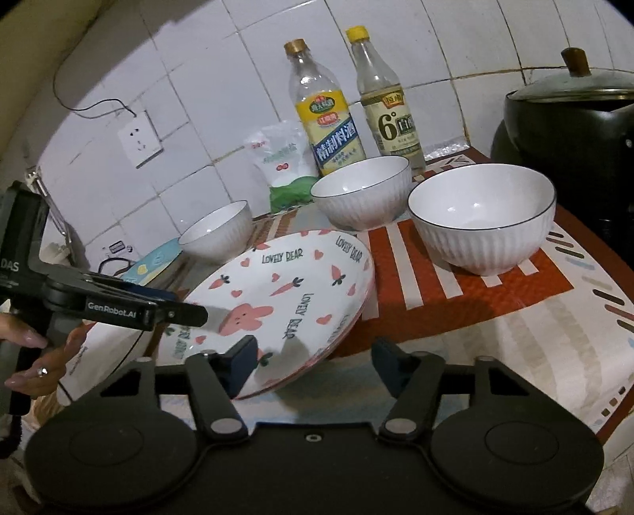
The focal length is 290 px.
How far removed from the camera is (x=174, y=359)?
225 millimetres

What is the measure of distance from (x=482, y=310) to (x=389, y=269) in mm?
97

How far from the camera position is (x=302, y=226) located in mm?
406

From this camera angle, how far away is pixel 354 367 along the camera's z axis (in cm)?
18.4

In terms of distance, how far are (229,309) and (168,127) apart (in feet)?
1.319

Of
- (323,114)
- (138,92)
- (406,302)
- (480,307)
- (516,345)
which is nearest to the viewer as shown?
(516,345)

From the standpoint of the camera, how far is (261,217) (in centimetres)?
53.8

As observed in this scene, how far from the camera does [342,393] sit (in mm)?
170

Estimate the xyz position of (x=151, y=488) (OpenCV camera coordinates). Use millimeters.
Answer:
(-27, 36, 34)

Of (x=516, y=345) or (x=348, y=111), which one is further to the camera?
(x=348, y=111)

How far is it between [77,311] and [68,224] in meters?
0.712

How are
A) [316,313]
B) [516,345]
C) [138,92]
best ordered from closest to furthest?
[516,345] → [316,313] → [138,92]

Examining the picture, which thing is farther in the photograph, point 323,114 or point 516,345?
point 323,114

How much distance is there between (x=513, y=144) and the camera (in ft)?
1.040

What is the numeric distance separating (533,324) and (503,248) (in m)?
0.053

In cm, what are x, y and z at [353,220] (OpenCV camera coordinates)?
(4.2, -5.8, 30.7)

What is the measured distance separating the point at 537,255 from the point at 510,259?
0.059 metres

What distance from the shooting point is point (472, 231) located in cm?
15.2

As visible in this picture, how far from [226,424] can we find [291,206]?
0.452 m

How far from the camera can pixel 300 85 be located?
1.214 ft

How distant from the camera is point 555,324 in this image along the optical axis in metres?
0.137

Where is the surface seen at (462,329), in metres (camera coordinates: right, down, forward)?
(0.096, 0.035, 0.171)

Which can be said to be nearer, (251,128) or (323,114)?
(323,114)
